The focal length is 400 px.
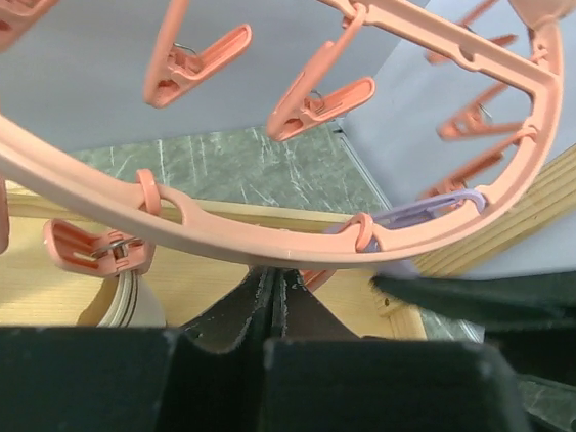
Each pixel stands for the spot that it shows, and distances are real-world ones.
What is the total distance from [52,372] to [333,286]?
0.552 m

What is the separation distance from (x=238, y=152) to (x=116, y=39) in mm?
251

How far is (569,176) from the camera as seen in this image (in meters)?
0.348

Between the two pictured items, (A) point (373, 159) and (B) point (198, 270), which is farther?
(A) point (373, 159)

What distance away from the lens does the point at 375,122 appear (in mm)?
761

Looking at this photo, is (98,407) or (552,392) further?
(552,392)

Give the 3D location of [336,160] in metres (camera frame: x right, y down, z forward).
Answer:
(0.087, -0.101, 0.723)

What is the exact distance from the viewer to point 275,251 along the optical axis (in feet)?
0.358

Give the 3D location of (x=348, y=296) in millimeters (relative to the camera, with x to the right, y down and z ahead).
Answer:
(86, 115, 573)

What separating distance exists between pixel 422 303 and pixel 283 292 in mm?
91

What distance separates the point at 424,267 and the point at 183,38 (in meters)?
0.401

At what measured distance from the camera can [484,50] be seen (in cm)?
15.9

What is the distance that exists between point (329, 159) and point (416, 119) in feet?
0.542

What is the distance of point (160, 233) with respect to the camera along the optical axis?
94 millimetres

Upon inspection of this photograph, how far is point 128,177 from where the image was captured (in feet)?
1.743

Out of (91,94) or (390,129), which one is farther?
(390,129)

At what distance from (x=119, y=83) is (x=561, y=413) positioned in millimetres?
500

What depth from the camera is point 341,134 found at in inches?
31.54

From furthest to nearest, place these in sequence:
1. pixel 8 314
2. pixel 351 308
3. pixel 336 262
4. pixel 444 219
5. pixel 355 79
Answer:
1. pixel 355 79
2. pixel 351 308
3. pixel 8 314
4. pixel 444 219
5. pixel 336 262

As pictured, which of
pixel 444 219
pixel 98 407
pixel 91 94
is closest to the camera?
pixel 98 407

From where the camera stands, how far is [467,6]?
0.570 m

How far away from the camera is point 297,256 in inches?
4.40

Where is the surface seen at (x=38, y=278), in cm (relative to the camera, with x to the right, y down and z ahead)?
(-26.2, 6.6, 42.1)
